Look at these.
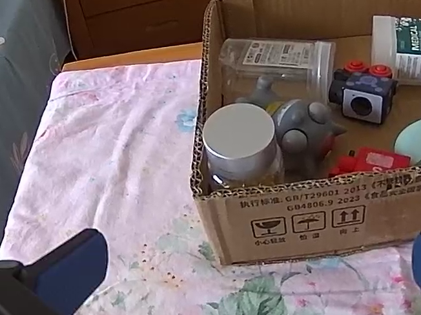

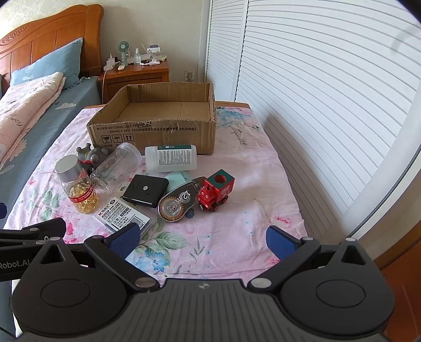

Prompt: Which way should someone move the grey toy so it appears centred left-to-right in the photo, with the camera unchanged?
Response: right

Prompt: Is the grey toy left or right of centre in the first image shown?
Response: right

